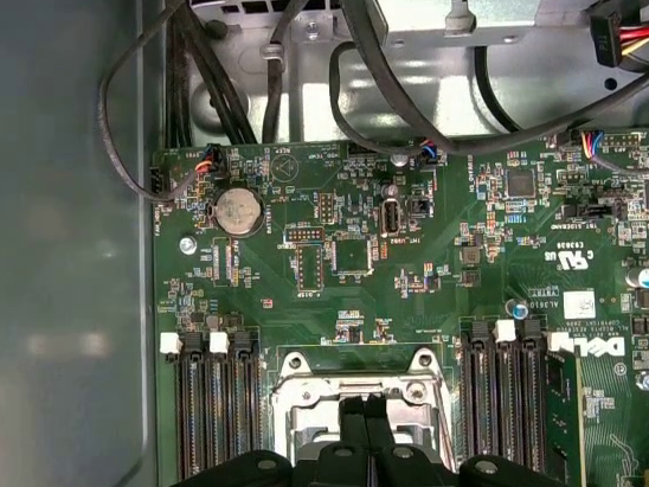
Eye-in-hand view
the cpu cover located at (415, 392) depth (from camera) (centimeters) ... 19.6
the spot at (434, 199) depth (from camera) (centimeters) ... 20.5
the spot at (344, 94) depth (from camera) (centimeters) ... 22.1
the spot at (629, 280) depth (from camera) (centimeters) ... 19.9
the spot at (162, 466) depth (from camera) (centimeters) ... 20.4
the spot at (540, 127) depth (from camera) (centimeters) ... 19.5
